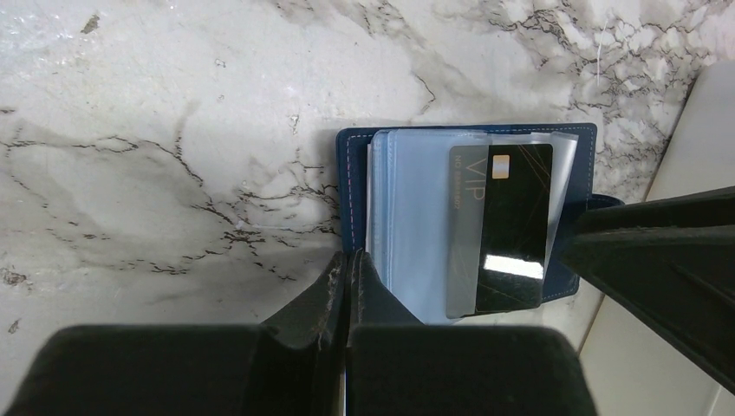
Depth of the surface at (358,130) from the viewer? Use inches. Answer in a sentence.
From where the picture was taken, the surface at (358,130) is about 5.9in away.
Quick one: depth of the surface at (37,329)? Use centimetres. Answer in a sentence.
From the lens, the surface at (37,329) is about 11.0cm away.
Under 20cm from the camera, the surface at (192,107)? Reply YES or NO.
YES
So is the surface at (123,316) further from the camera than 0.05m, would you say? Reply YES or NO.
YES
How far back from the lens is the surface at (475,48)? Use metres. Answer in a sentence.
The surface at (475,48) is at a depth of 0.181m.
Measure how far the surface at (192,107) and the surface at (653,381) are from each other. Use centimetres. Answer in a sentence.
A straight line from the surface at (192,107) to the surface at (653,381) would be 31.2cm long.
